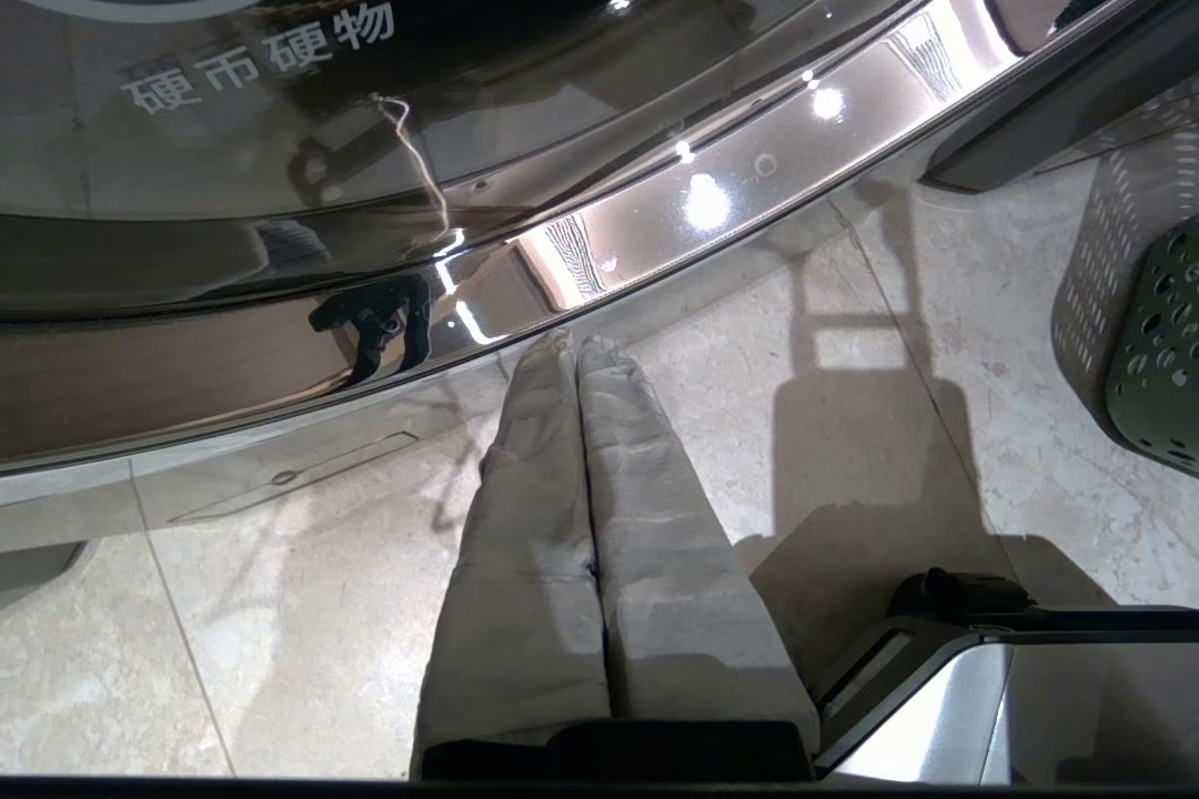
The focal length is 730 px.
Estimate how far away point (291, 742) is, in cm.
60.0
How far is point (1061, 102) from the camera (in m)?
0.50
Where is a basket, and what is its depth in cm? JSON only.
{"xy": [1167, 345], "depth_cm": 56.9}
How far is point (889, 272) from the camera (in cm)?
65.1
